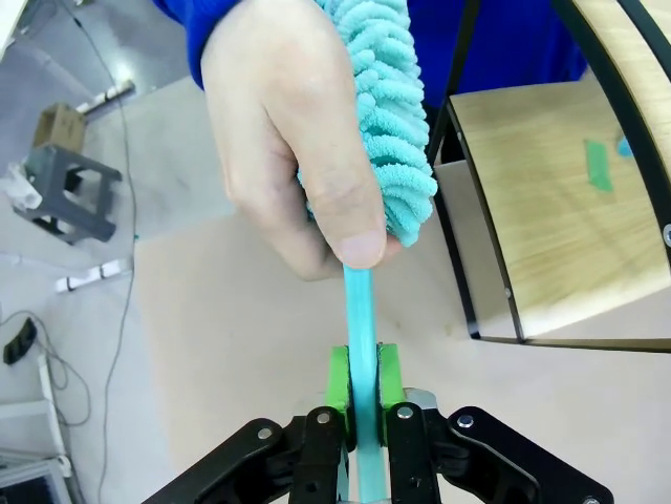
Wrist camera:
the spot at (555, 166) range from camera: 26.5 cm
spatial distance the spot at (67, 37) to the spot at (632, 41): 306.6 cm
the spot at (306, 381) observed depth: 41.5 cm
